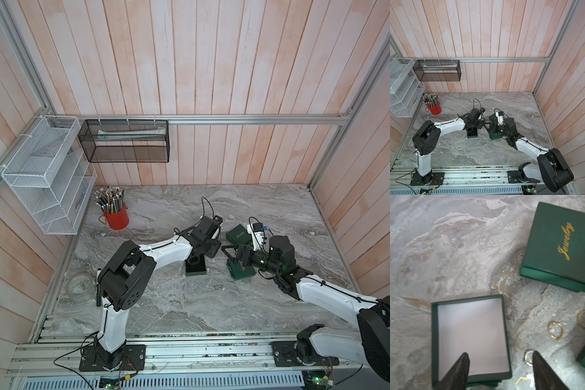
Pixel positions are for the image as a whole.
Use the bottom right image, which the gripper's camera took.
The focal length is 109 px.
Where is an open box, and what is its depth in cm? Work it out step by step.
Position in the image: (470, 336)
Edges: (431, 348), (507, 339)
Size in the image = √((507 − 431)² + (348 − 339)²) = 77 px
True size ≈ 9.4 cm
Depth = focal length × true size / size in the image = 109 × 9.4 / 77 = 13.3 cm
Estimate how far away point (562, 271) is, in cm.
11.7
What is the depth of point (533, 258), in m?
0.12
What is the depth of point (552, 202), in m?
0.18
